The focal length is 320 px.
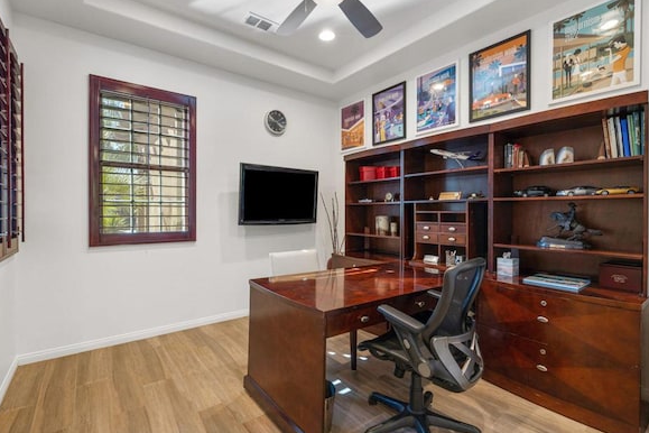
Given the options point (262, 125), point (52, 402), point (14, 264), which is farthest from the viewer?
point (262, 125)

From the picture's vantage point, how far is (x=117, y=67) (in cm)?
303

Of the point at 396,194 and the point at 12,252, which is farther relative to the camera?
the point at 396,194

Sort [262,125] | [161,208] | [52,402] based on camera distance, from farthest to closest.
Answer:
[262,125]
[161,208]
[52,402]

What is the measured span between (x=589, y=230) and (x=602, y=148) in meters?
0.57

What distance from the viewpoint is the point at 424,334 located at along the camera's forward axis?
1.67 meters

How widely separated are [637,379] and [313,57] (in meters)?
3.83

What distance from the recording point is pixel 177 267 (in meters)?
3.41

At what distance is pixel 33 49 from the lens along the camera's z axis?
8.66ft

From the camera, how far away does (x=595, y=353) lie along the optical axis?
6.60 feet

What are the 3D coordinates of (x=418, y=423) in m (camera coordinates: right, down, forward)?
(0.52, 1.15, 1.83)

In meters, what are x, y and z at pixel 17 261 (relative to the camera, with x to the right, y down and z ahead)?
(-2.54, 0.38, 2.59)

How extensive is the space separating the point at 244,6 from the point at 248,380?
3.08m

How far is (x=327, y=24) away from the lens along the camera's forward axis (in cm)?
308

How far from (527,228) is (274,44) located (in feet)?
9.99

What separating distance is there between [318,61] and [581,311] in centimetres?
344

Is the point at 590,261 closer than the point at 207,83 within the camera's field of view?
Yes

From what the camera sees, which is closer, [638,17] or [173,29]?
[638,17]

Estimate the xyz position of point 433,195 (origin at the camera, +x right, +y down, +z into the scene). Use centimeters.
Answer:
(119, -23, 358)

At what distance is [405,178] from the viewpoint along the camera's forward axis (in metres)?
3.48

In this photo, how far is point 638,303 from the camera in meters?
1.89

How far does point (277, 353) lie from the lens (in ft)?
6.60

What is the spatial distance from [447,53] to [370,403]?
3281 mm
